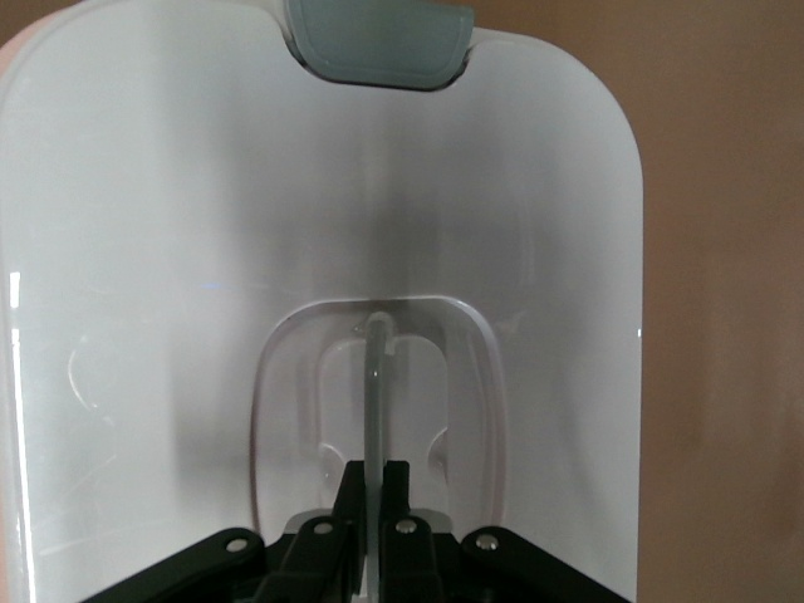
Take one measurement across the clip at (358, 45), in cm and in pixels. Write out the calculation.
Actual span: about 6.2 cm
Endpoints: (295, 45), (466, 45)
Span in pixels = 466 - 295 = 171 px
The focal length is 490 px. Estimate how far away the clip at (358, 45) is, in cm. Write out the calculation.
Distance = focal length * actual span / span in pixels = 490 * 6.2 / 171 = 17.8 cm
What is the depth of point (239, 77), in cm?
17.1
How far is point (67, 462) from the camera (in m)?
0.16
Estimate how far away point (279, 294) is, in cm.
18.6
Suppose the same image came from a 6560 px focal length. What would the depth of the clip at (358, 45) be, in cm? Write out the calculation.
Distance = focal length * actual span / span in pixels = 6560 * 6.2 / 171 = 237.8 cm
